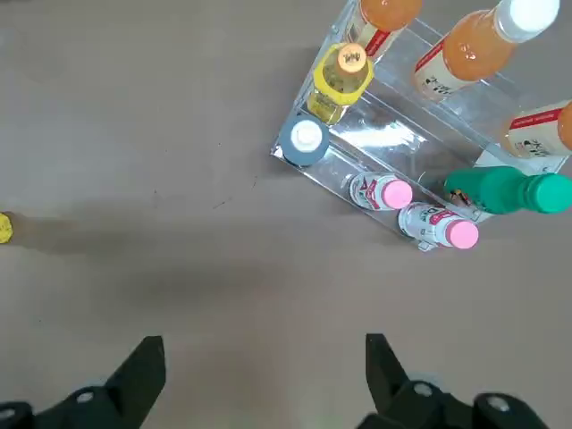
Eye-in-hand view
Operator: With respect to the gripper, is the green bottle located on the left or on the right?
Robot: Going by the photo, right.
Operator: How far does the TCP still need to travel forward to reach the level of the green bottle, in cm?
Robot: The green bottle is 28.9 cm ahead.
